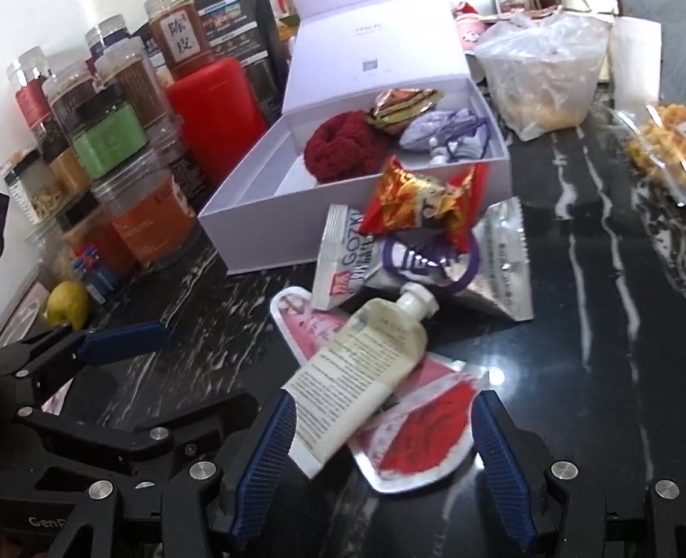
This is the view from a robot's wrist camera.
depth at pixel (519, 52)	27.6 centimetres
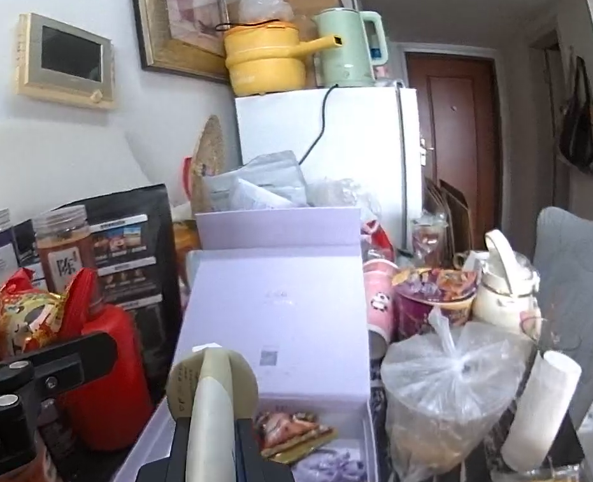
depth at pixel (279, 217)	52.4 centimetres
